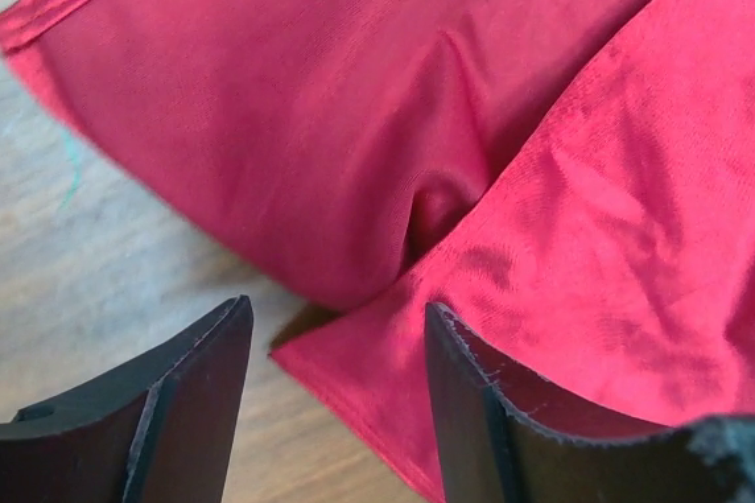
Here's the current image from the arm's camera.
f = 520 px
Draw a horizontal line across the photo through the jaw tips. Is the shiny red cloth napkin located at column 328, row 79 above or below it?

above

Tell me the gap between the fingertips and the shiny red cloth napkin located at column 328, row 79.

7.0cm

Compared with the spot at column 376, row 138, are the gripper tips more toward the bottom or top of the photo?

bottom

